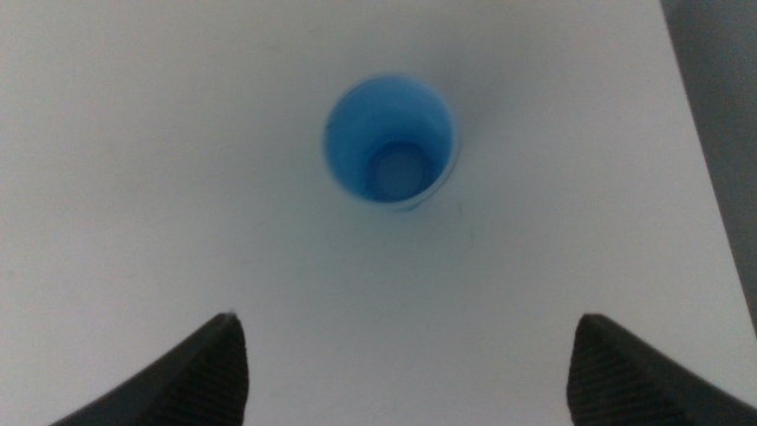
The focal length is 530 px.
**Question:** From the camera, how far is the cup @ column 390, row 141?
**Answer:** The cup @ column 390, row 141 sits about 34.2 cm away.

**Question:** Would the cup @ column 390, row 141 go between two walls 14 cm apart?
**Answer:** Yes

